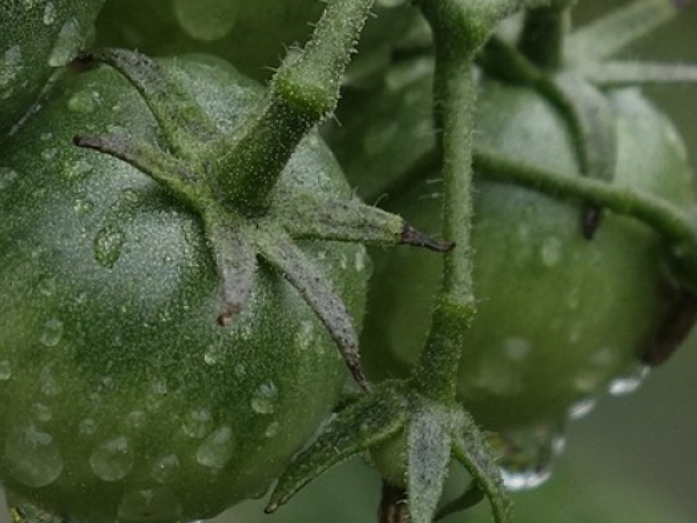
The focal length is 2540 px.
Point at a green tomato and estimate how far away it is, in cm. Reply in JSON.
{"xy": [120, 325], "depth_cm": 18.6}
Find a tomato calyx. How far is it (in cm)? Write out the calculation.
Pixel: (241, 222)
Endpoints: (84, 60), (366, 379)
Span in pixels = √((366 - 84)² + (379 - 60)²) = 426 px
Actual span ≈ 3.2 cm
Distance = focal length · actual span / span in pixels = 2540 · 3.2 / 426 = 19.1 cm
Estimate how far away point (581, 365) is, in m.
0.223
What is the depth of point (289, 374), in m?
0.190
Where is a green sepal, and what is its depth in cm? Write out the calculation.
Pixel: (343, 439)
Endpoints: (266, 506), (402, 393)
Span in pixels = √((402 - 266)² + (506 - 393)²) = 177 px
Actual span ≈ 1.3 cm
Distance = focal length · actual span / span in pixels = 2540 · 1.3 / 177 = 18.7 cm
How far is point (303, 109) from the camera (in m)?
0.183
